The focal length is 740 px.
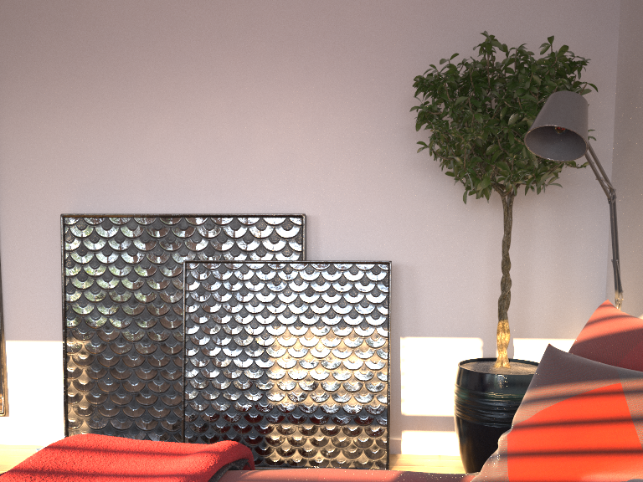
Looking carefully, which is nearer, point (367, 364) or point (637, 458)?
point (637, 458)

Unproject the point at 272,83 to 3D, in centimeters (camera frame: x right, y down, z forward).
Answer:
(-25, -78, 378)

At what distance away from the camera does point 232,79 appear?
3.79 metres

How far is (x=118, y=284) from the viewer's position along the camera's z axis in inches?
148

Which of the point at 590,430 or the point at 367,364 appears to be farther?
the point at 367,364

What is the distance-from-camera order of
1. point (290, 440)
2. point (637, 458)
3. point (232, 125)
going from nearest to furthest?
point (637, 458)
point (290, 440)
point (232, 125)

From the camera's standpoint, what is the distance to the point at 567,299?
3723 millimetres

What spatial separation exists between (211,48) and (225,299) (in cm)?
126

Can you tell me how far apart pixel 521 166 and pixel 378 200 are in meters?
0.83

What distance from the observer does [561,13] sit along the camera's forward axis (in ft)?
12.1

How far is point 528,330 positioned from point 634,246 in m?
0.67

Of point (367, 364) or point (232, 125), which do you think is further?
point (232, 125)

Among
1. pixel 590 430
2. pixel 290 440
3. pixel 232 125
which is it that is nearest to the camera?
pixel 590 430

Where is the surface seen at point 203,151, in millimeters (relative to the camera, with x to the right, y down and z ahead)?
(-602, -453, 3813)

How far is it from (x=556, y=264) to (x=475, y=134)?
3.28ft

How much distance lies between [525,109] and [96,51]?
2.14m

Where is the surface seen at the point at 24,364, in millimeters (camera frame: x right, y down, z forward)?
(-1591, 659, 3899)

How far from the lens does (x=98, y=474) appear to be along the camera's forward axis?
5.86 ft

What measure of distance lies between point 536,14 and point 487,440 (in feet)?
6.69

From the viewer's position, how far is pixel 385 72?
3.75m

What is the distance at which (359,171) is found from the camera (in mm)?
3768

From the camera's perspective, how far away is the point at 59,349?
3.89 metres

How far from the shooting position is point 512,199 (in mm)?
3350
